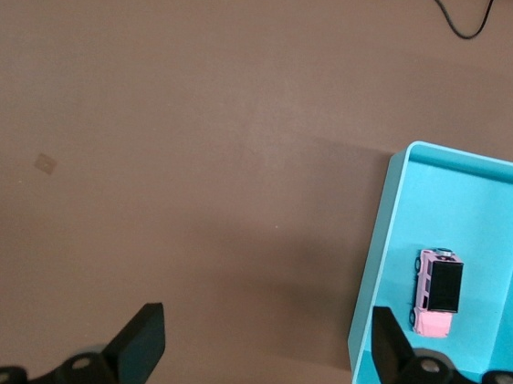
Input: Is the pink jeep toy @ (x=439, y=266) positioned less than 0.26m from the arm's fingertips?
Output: No.
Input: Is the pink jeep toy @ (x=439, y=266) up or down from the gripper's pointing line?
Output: Down.
